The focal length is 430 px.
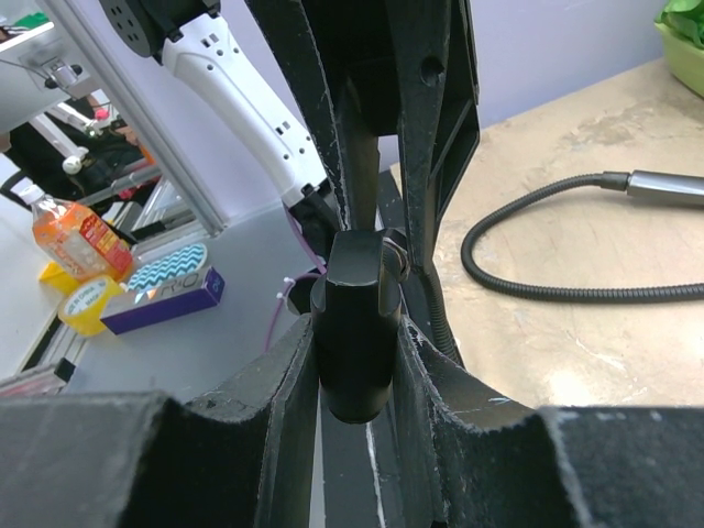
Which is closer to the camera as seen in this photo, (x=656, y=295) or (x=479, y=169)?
(x=656, y=295)

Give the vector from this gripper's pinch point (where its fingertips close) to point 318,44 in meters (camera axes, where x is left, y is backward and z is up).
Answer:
(0.015, -0.013, 0.103)

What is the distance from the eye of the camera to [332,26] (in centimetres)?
17.0

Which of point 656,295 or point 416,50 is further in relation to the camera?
point 656,295

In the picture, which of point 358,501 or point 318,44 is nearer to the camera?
point 318,44

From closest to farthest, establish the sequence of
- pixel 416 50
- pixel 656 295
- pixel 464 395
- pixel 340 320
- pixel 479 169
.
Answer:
1. pixel 464 395
2. pixel 340 320
3. pixel 416 50
4. pixel 656 295
5. pixel 479 169

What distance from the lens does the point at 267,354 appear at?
10.3 cm

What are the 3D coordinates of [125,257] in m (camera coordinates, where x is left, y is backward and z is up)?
(0.433, -0.793, 0.024)

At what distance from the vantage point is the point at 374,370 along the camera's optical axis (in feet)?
0.410

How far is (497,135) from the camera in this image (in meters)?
0.695

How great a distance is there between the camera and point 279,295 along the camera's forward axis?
582mm

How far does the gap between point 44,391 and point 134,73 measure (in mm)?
488

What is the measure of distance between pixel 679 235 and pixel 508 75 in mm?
402

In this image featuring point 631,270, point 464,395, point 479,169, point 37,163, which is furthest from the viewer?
point 37,163

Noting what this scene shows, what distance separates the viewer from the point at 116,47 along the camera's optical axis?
0.614m

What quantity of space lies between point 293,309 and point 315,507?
253 millimetres

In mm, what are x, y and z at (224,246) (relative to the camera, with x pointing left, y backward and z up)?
(235, -747, 41)

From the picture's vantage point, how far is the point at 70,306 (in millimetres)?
694

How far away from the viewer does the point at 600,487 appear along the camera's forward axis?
0.030 m

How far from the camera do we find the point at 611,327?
1.283 ft

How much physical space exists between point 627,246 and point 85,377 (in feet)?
2.366

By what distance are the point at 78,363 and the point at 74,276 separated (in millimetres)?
189

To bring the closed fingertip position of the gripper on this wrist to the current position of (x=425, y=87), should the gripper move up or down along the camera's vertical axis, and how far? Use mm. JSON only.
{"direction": "up", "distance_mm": 84}

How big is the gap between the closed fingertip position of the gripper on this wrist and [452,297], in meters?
0.353

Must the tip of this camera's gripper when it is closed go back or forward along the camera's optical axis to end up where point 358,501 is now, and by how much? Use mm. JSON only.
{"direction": "forward", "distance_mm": 206}

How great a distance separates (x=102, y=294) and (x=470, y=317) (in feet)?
1.888

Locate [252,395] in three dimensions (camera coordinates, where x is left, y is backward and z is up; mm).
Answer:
(20, -79, -23)
